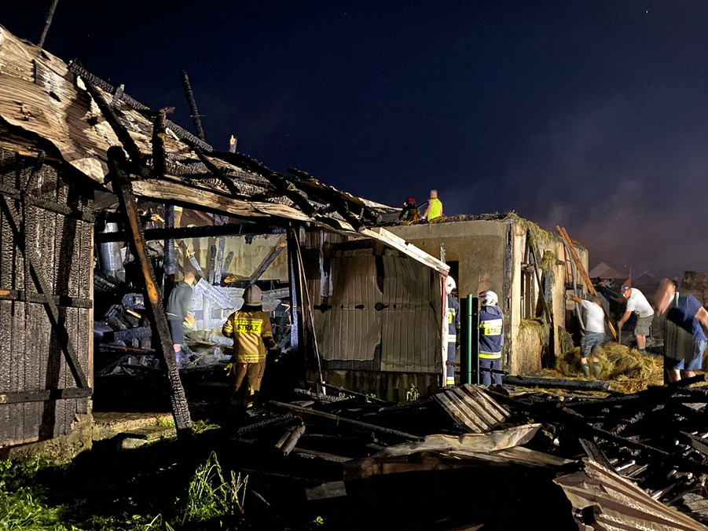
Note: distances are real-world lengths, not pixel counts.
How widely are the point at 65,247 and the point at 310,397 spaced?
340 cm

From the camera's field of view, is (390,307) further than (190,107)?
No

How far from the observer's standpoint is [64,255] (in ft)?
17.6

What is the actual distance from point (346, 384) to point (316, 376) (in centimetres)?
58

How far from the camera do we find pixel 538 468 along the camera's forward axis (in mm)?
3102

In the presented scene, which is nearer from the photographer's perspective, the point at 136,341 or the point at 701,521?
the point at 701,521

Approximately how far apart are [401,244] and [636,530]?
5.87 m

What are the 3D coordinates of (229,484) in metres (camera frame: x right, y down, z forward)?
(-1.11, 1.98, 4.52)

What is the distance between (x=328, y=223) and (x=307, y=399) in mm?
2529

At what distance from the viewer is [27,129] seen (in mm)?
4308

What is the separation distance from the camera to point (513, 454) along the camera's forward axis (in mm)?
3629

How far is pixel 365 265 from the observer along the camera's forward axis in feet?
29.6

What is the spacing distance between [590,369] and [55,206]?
11985 mm

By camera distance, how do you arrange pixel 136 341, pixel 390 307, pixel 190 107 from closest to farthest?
pixel 390 307 < pixel 136 341 < pixel 190 107

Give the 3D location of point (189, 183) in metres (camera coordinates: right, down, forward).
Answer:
(-1.90, -0.96, 5.88)

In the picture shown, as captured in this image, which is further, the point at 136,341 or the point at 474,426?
the point at 136,341

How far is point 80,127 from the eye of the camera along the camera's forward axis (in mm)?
4748

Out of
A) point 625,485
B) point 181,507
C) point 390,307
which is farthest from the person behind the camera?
point 390,307

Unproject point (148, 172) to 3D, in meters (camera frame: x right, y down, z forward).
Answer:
(-2.02, -0.92, 5.03)

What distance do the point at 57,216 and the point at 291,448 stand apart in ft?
11.1

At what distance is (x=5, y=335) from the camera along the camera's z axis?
4.80 metres

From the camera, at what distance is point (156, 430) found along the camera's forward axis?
19.1 feet

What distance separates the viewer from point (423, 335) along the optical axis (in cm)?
853
